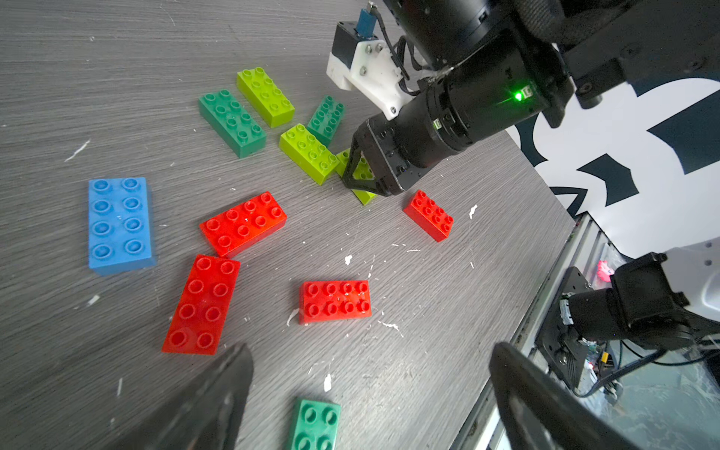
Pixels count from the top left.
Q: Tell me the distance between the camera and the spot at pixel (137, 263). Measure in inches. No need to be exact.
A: approx. 7 inches
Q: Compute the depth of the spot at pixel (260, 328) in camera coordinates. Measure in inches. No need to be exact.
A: approx. 8 inches
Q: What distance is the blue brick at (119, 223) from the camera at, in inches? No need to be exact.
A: approx. 7 inches
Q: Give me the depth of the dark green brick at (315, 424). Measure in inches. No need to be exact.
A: approx. 7 inches
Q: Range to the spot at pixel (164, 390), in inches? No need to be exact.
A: approx. 7 inches
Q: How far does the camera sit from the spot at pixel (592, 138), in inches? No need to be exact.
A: approx. 22 inches
